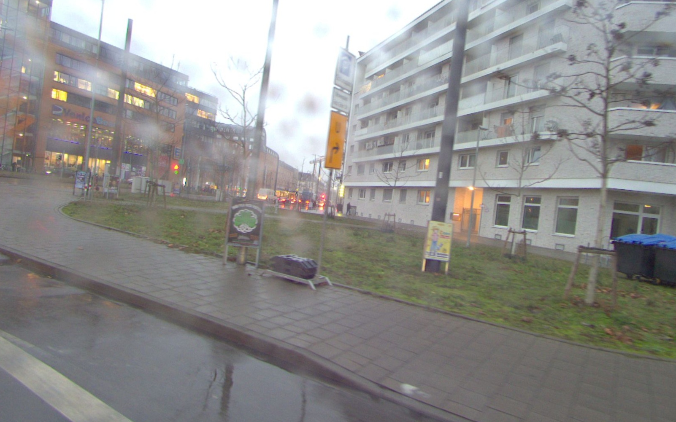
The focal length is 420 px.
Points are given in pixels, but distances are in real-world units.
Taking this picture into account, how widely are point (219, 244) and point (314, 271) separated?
390 cm

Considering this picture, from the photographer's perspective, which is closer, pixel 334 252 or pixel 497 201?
pixel 334 252

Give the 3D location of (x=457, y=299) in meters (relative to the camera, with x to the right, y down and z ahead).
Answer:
(2.14, 1.53, 7.39)

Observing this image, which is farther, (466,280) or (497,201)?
(497,201)

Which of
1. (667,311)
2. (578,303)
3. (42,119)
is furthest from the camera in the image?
(42,119)

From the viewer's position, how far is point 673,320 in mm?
7499

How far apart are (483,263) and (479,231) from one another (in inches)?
816

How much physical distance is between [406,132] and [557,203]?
20549mm

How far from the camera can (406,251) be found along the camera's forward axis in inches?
558

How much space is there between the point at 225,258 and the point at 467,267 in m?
6.57

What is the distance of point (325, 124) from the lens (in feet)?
22.2

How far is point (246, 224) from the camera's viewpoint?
26.7 feet

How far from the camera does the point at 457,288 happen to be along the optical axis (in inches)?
335

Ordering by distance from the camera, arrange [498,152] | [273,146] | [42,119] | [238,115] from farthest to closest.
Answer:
[42,119]
[498,152]
[238,115]
[273,146]

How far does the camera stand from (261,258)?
8.58 m

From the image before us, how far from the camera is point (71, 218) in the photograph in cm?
1241

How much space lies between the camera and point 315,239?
1454cm

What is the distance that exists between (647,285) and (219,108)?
14.2 meters

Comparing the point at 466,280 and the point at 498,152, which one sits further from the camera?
the point at 498,152

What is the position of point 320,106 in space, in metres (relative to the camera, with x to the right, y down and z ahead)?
(-0.28, -1.63, 6.77)

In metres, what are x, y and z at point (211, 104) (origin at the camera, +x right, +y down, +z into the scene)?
(-3.70, -3.01, 12.35)

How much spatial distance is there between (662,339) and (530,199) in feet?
83.5

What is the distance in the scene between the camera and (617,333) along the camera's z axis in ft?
19.3
